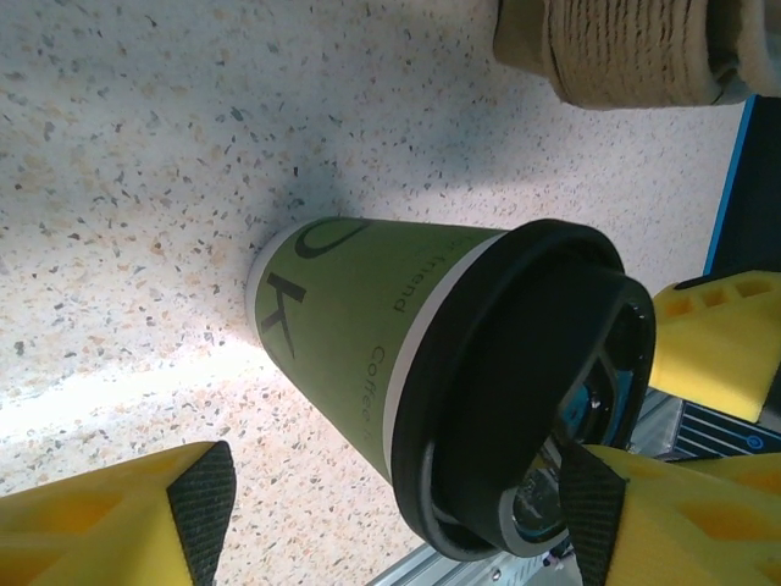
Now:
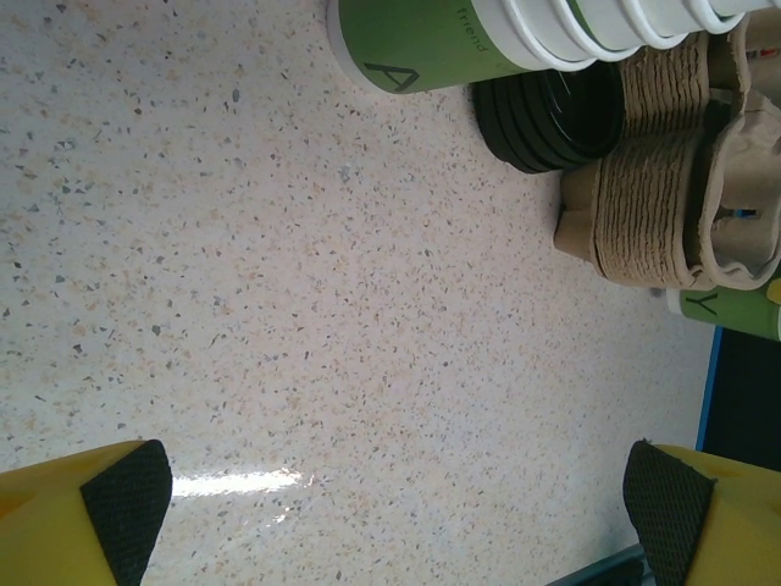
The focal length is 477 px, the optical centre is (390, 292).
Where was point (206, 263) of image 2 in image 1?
out of view
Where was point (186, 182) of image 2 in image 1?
out of view
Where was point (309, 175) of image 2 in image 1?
out of view
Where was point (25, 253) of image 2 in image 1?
out of view
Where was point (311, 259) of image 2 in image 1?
out of view
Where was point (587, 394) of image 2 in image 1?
hidden
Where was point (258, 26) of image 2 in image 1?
out of view
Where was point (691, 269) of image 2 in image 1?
[716, 71]
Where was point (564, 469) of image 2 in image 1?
hidden
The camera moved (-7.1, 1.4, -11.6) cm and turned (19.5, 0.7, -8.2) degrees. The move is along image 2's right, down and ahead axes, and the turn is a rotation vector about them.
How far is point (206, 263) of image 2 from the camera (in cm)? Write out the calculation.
In image 1: out of view, so can't triangulate
Depth ≈ 20.4 cm
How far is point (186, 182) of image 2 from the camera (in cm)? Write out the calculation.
In image 1: out of view, so can't triangulate
Depth ≈ 19.6 cm
